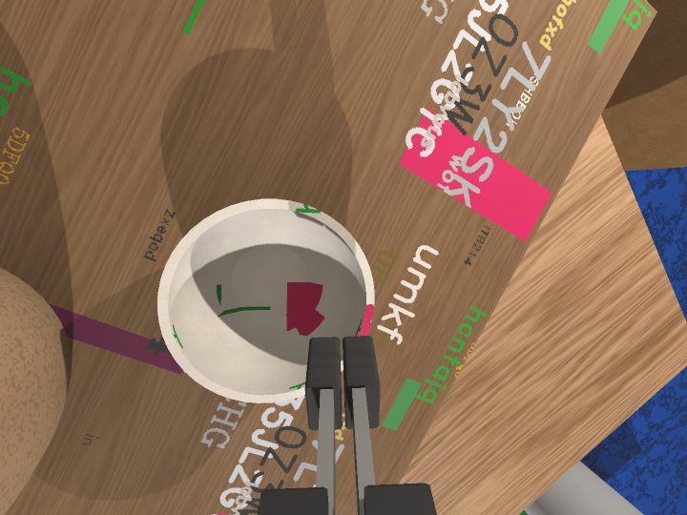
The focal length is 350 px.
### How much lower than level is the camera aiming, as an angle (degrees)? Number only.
73

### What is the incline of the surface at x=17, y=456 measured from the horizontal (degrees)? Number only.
89

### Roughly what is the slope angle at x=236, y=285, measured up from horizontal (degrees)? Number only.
2

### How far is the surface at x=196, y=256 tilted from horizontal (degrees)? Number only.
70

